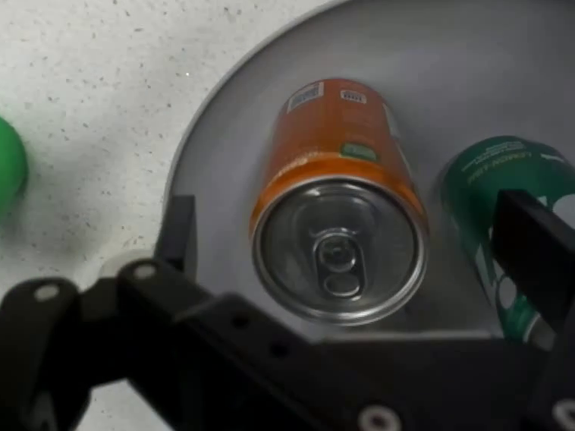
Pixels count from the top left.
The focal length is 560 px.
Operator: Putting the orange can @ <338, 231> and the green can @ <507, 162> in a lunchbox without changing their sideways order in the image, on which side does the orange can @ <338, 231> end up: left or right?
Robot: left
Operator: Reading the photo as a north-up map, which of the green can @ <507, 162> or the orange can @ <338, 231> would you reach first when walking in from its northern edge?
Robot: the green can
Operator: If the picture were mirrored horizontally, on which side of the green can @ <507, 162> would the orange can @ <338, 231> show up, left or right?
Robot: right
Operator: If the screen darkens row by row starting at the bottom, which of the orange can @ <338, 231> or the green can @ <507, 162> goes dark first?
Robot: the orange can
